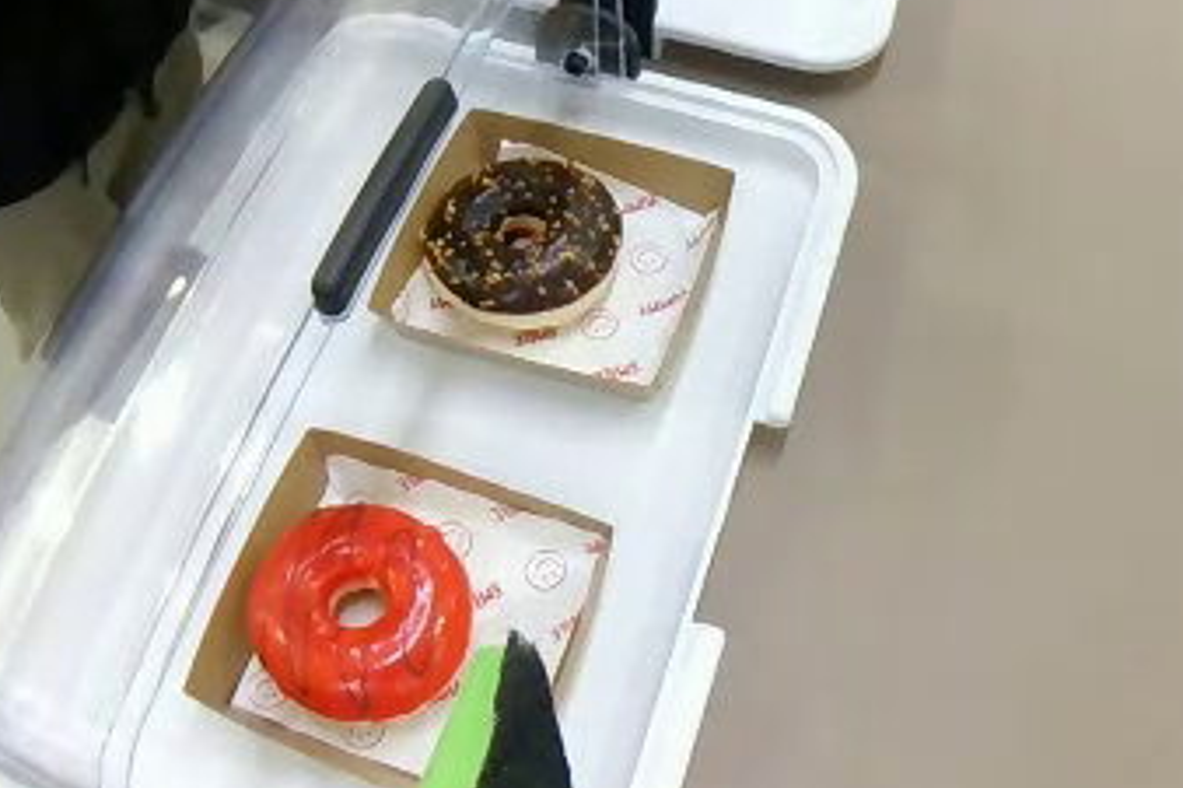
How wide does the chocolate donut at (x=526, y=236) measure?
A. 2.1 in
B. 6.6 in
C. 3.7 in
C
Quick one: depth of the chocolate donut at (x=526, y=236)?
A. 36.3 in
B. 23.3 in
B
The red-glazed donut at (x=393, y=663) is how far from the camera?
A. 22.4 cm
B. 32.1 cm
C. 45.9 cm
C
